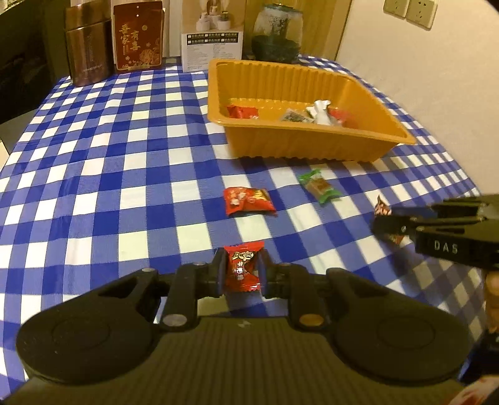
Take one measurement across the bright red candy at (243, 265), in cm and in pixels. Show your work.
Actual size ≈ 3.2 cm
Endpoints: (243, 292), (244, 243)
Apparent size = sqrt((244 - 243)^2 + (292 - 243)^2) = 49 px
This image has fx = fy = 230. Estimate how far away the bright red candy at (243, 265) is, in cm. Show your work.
Distance = focal length * actual size / apparent size = 230 * 3.2 / 49 = 15.0 cm
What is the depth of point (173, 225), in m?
0.201
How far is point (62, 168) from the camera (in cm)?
22.4
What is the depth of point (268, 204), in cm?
21.4
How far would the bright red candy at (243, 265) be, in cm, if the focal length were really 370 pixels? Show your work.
Distance = focal length * actual size / apparent size = 370 * 3.2 / 49 = 24.2 cm
